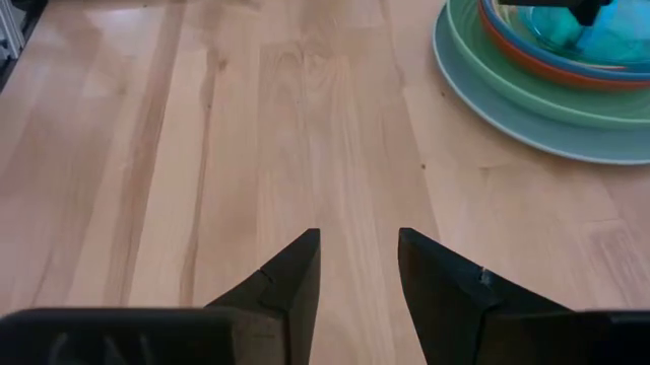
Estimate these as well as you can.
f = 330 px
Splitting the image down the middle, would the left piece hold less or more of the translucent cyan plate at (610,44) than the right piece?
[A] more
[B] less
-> [B] less
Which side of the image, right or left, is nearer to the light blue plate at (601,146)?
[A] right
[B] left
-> [A] right
